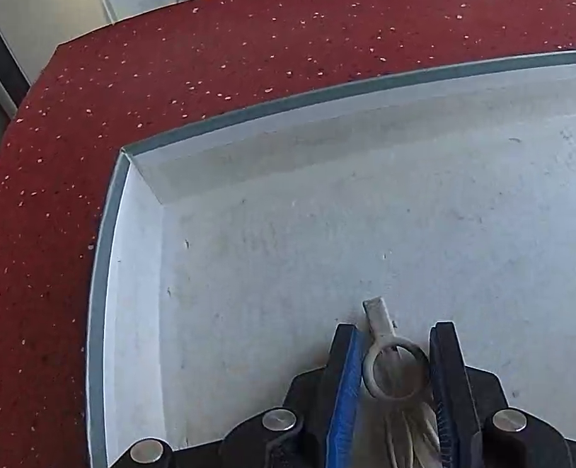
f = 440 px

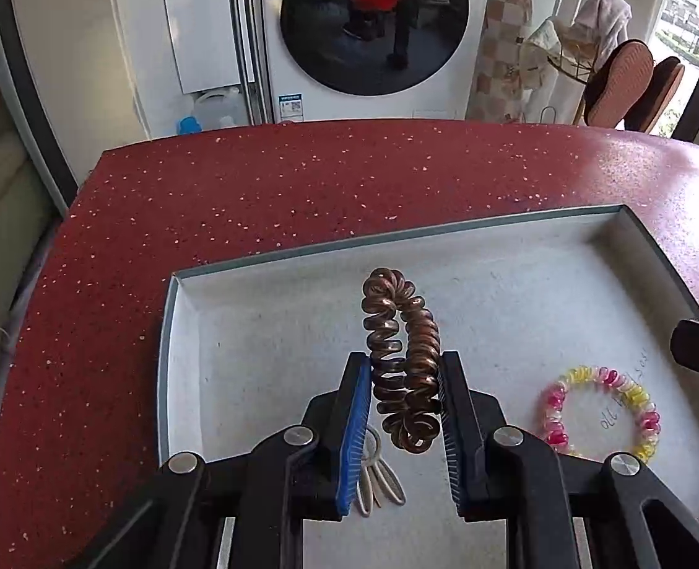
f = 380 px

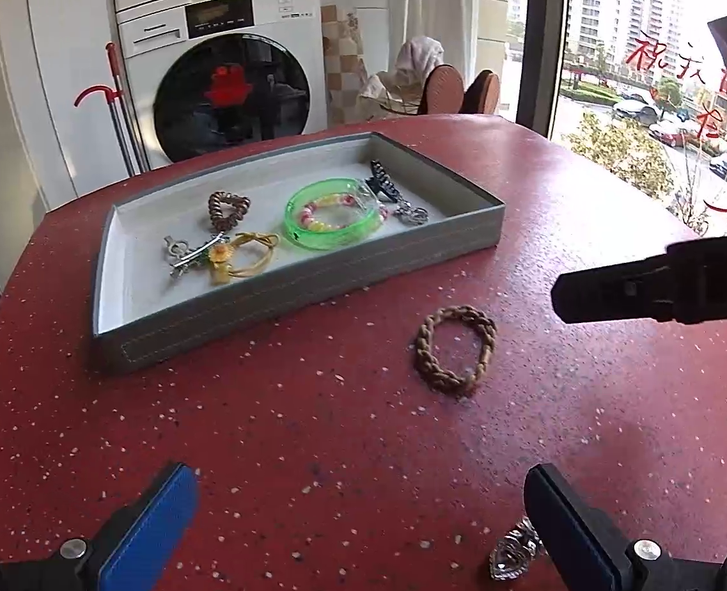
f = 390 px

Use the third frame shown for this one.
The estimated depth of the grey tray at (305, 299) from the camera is 10 in.
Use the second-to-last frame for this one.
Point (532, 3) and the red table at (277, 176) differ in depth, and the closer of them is the red table at (277, 176).
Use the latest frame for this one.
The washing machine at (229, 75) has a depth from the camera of 40 in.
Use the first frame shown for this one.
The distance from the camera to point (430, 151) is 6 in.
